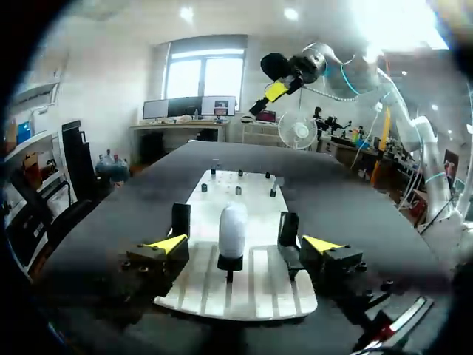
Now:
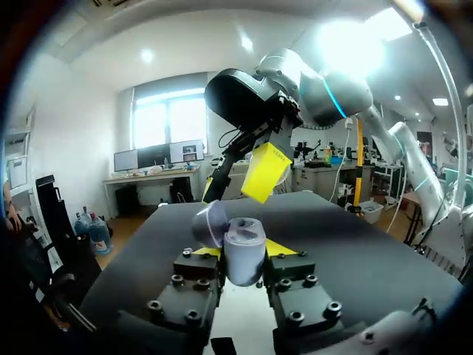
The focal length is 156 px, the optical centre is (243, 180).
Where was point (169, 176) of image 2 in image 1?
[198, 126]
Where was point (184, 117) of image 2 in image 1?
[220, 74]
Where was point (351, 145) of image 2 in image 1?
[378, 133]
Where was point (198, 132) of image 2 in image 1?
[232, 90]
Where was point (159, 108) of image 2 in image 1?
[195, 63]
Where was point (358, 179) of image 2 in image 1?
[376, 162]
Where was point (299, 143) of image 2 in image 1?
[330, 118]
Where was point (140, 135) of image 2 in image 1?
[172, 87]
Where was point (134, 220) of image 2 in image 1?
hidden
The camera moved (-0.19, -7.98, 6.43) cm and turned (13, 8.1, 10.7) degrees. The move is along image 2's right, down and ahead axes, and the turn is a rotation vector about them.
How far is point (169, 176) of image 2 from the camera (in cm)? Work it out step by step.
Match in image 1: (198, 126)
Lens distortion: too large to triangulate
Depth by eye ~ 186.1 cm
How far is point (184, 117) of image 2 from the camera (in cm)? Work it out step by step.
Match in image 1: (220, 74)
Lens distortion: too large to triangulate
Depth by eye ~ 255.1 cm
